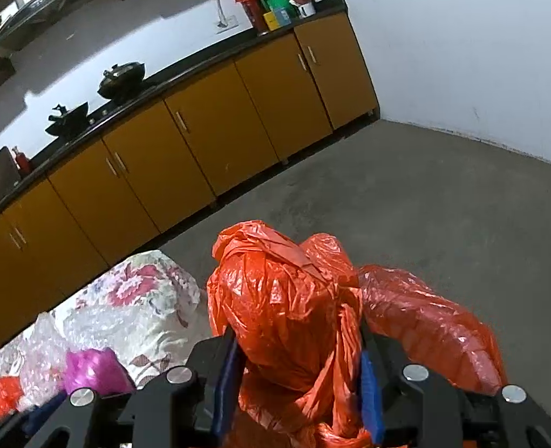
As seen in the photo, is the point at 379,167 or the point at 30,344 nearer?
the point at 30,344

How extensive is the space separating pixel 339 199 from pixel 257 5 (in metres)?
1.439

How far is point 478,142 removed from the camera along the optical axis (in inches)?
51.62

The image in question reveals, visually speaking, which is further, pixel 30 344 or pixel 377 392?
pixel 30 344

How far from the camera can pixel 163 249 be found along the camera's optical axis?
174.2 cm

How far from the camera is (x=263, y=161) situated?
1.835 metres

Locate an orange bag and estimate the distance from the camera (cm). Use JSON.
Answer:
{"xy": [289, 309], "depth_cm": 9.7}

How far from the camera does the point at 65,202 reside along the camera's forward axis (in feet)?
4.956

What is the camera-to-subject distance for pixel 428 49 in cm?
128.3

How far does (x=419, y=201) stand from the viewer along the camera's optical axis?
3.858ft

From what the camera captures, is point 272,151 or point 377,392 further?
point 272,151

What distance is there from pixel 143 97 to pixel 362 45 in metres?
1.253

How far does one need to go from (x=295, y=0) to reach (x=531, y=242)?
1885mm

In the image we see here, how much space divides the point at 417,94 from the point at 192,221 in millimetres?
1418

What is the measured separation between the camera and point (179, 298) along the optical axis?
495mm

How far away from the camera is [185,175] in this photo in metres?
1.707

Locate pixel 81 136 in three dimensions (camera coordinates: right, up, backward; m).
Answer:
(-0.991, 0.439, -1.441)

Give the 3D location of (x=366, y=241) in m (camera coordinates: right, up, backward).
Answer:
(0.319, -0.061, -1.136)
